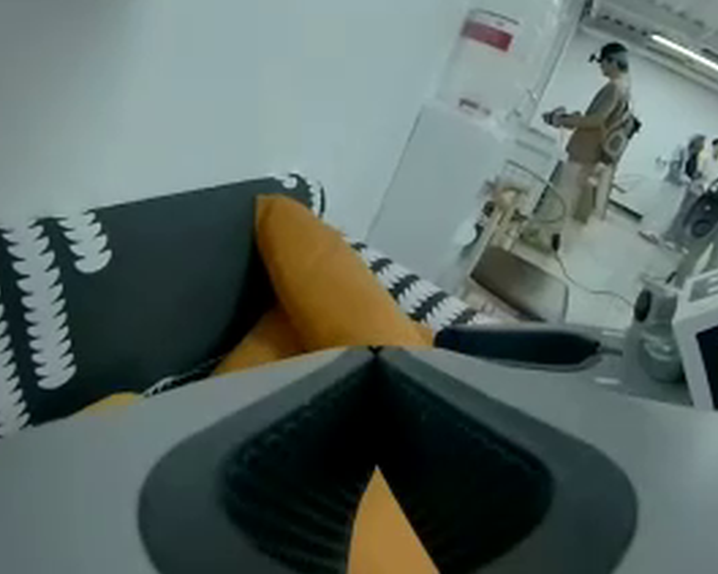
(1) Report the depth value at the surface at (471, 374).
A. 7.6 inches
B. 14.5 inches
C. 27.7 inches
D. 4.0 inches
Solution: D. 4.0 inches
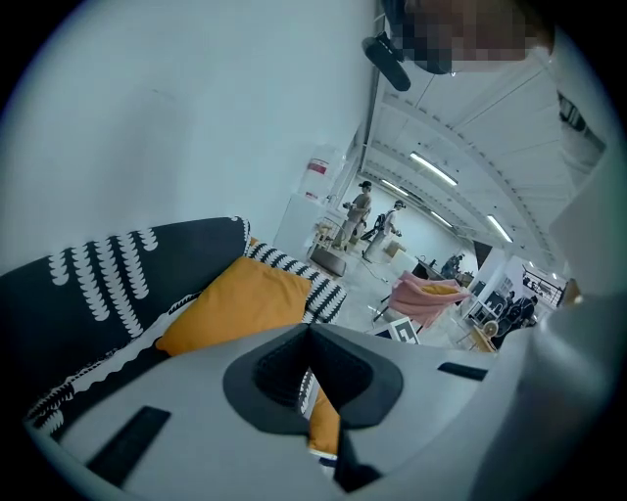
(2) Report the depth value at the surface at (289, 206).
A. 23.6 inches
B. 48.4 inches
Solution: B. 48.4 inches
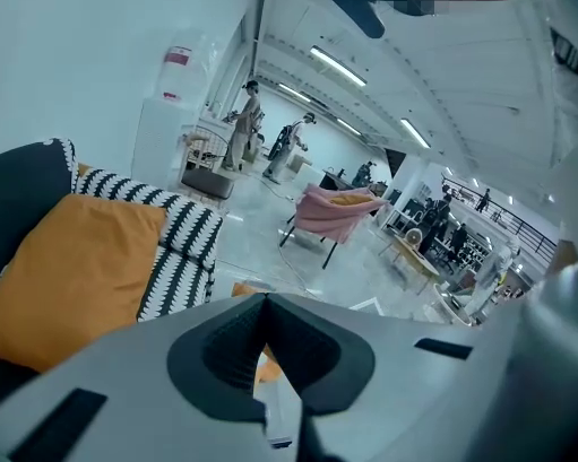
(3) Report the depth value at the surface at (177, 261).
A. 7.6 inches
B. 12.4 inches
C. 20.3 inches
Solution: C. 20.3 inches
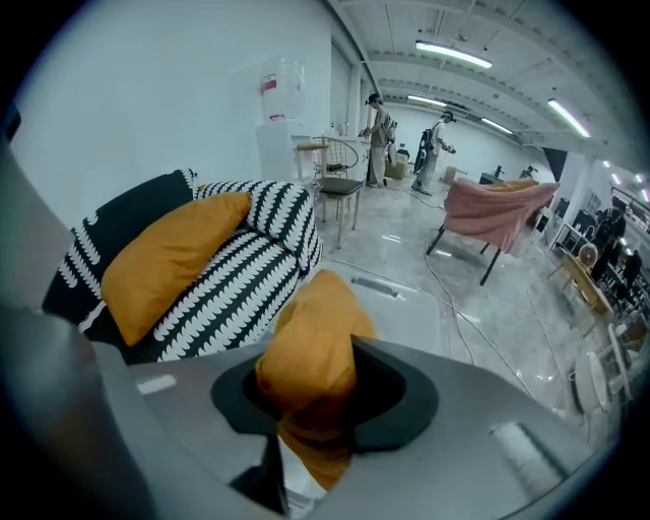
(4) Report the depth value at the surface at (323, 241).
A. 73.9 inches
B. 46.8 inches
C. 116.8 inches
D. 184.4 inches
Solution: B. 46.8 inches
